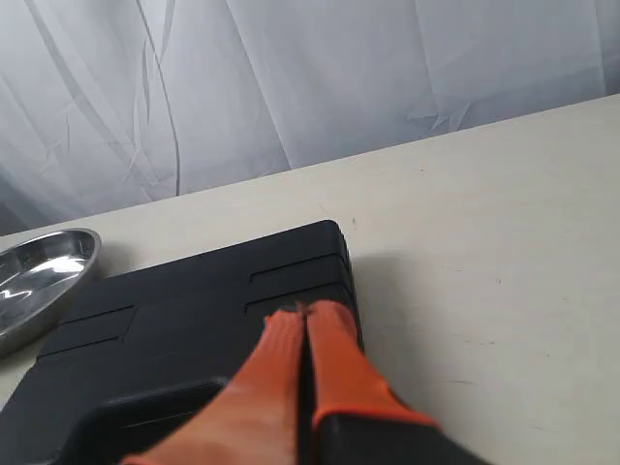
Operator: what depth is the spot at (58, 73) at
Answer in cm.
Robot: About 74.2 cm
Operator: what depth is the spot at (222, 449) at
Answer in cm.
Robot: About 6.2 cm
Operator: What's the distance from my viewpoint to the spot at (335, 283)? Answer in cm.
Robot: About 35.2 cm
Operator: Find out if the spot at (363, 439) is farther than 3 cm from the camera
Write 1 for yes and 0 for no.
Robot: 1
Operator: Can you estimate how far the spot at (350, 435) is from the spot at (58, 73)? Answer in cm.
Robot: About 81.8 cm
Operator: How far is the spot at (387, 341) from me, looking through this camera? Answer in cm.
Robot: About 36.8 cm
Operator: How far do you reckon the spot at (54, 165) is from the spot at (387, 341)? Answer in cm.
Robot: About 71.0 cm
